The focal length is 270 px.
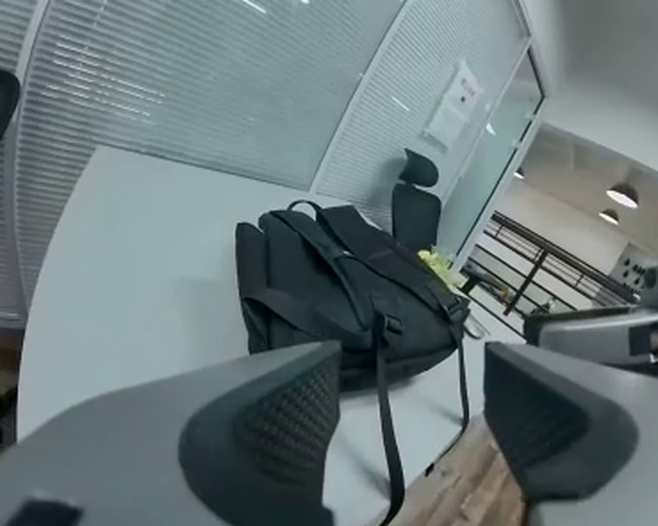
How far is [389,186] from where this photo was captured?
1.437 meters

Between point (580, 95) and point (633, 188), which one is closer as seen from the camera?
point (580, 95)

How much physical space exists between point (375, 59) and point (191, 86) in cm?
71.1

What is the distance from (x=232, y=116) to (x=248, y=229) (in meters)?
0.670

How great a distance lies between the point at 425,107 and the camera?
1.202m

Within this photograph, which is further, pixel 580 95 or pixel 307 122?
pixel 580 95

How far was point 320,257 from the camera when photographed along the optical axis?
0.431m

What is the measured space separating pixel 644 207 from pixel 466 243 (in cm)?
309.0

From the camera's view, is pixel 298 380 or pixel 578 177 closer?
pixel 298 380

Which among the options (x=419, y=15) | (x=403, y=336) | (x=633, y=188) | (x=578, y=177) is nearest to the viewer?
(x=403, y=336)

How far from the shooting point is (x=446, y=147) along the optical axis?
1478mm

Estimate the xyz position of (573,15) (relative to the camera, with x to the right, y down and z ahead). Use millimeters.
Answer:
(2098, -2277, 1128)

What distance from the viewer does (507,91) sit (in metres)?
1.527

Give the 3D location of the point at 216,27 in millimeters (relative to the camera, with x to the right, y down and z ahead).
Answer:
(-391, -674, 641)

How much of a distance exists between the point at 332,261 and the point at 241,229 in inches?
5.44

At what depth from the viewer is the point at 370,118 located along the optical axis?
1100 millimetres

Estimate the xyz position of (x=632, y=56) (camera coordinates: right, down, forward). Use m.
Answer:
(2.863, -2.001, 1.034)

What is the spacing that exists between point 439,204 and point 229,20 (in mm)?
1376

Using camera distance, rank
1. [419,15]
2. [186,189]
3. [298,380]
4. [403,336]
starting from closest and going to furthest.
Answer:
[298,380], [403,336], [186,189], [419,15]

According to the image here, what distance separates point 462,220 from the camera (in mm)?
2326

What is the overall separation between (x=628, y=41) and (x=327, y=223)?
11.294ft

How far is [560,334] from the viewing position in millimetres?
126

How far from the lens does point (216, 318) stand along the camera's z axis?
16.52 inches
